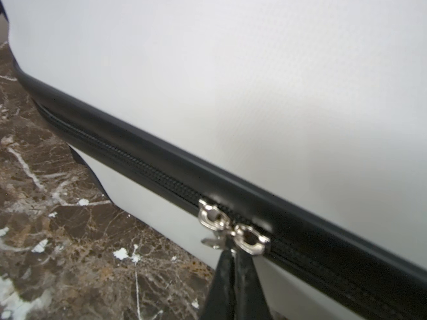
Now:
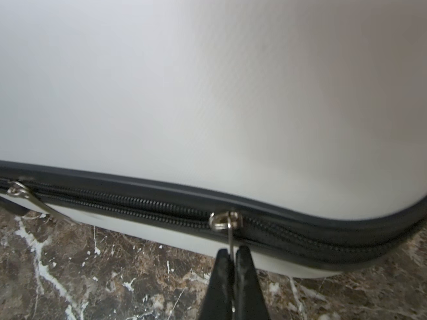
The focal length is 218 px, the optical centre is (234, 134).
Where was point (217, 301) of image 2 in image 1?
on the gripper
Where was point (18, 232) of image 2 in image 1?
out of view
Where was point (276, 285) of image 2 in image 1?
out of view
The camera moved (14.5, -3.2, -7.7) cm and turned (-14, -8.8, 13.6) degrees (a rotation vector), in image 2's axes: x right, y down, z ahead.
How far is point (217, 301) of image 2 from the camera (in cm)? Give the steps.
In image 1: it moves with the camera, so can't triangulate
Depth: about 6.4 cm
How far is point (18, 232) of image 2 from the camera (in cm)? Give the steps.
In image 1: out of view, so can't triangulate
Depth: about 27.8 cm
